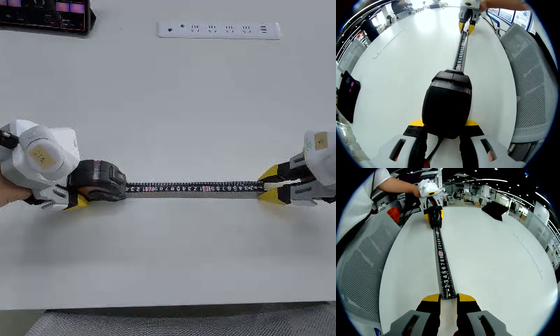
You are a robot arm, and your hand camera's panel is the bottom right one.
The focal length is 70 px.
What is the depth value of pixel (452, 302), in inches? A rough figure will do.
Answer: About 5 in.
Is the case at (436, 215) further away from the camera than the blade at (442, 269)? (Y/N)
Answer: Y
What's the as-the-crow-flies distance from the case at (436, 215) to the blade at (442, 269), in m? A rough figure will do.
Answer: Close to 0.20 m.
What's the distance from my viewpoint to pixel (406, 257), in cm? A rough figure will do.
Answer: Depth: 19 cm.
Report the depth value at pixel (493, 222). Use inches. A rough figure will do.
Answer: Looks like 14 in.
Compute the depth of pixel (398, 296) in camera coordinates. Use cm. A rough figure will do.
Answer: Around 12 cm.
